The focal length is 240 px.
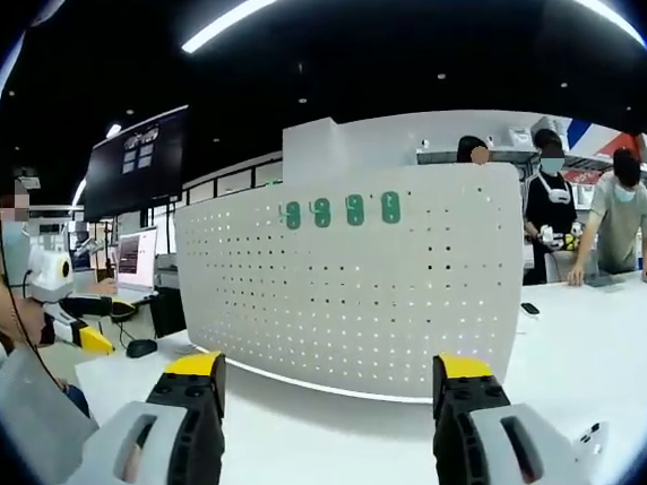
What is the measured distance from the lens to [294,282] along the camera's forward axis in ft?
1.281

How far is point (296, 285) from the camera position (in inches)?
15.32

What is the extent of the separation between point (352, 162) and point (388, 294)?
2.795 metres

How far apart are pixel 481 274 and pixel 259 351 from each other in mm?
419

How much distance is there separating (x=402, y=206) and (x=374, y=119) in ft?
9.675

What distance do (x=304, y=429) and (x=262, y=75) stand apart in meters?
2.927

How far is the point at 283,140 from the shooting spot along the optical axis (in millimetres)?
3095

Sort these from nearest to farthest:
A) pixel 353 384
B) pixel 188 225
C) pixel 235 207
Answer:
pixel 353 384, pixel 235 207, pixel 188 225

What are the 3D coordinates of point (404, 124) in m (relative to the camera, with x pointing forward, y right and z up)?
(2.612, 1.006, 1.473)

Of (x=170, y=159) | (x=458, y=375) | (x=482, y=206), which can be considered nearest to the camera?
(x=458, y=375)

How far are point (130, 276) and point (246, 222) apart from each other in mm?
719

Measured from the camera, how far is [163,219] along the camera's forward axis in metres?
4.934

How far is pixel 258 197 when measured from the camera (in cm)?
41.3

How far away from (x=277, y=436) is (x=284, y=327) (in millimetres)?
197

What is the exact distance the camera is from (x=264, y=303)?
1.379 feet

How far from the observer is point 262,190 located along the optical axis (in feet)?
1.342

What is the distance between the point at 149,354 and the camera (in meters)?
0.458

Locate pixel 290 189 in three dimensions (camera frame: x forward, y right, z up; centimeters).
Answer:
(38.5, -5.5, 8.8)

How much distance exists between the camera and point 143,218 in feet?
2.564

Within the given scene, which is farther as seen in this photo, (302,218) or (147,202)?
(147,202)

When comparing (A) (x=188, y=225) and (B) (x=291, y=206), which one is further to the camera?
(A) (x=188, y=225)

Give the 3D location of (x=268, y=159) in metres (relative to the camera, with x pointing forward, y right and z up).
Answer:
(3.912, -0.952, 1.436)
